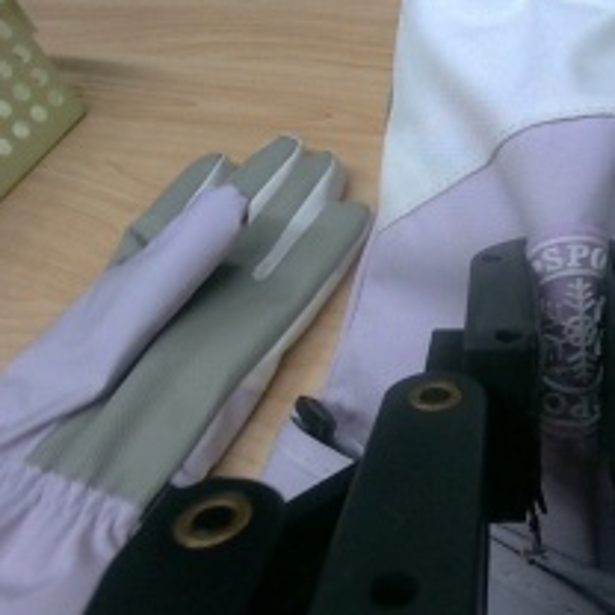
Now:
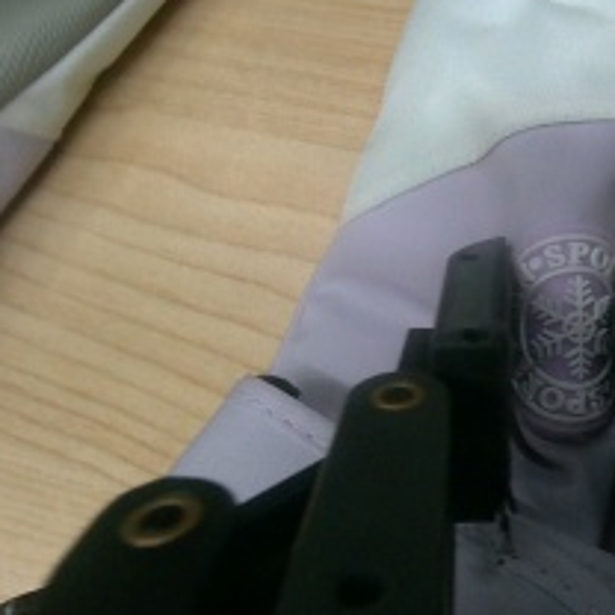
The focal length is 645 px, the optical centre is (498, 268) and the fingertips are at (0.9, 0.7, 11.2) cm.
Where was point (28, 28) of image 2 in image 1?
[259, 325]
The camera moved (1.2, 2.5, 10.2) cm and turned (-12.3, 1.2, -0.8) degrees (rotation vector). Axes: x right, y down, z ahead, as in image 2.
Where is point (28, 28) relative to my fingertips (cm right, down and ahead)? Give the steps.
In image 1: (259, 325)
Lens distortion: small
Without the rotation = (259, 325) rotated by (12.3, -1.2, 0.8) degrees = (242, 182)
Disparity in x = 242 - 28 = 214 px
Pixels from centre = 242 - 498 = -256 px
Depth = (focal length · move right - pixels from centre · move ahead) / disparity = (645 · 1.2 - (-256) · 10.2) / 214 = (774 - (-2611.2)) / 214 = 3385.2 / 214 = 15.8 cm
Right of the camera ≈ -11.7 cm
Down from the camera ≈ -6.0 cm
From the fingertips = (right, down, depth) - fingertips = (-11.7, -6.0, 15.8) - (0.9, 0.7, 11.2) = (-12.6, -6.7, 4.6) cm
Would closing now pinch that exact spot? no
